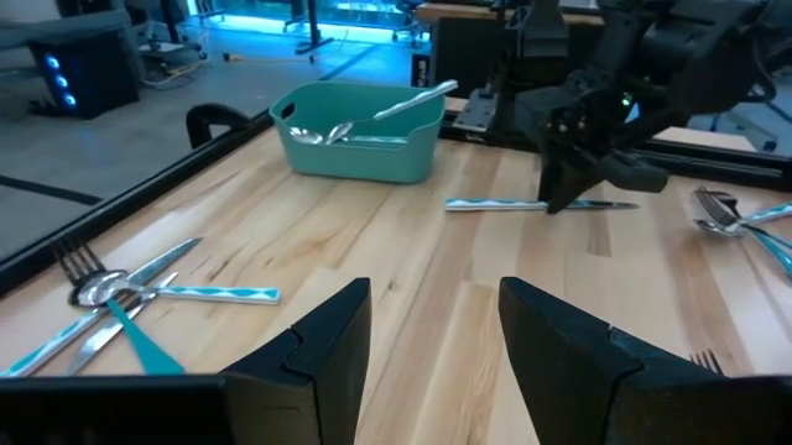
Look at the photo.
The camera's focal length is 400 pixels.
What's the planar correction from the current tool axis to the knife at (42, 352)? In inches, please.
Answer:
10.2 inches left / 4.8 inches down.
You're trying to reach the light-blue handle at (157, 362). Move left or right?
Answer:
Left.
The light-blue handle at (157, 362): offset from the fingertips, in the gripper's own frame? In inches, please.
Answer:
7.1 inches left / 5.1 inches down / 5.2 inches forward.
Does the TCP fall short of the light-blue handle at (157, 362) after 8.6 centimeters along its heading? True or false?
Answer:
True.
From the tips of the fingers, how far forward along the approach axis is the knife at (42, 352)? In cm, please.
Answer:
Roughly 13.3 centimeters.
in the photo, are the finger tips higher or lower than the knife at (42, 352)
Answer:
Higher.
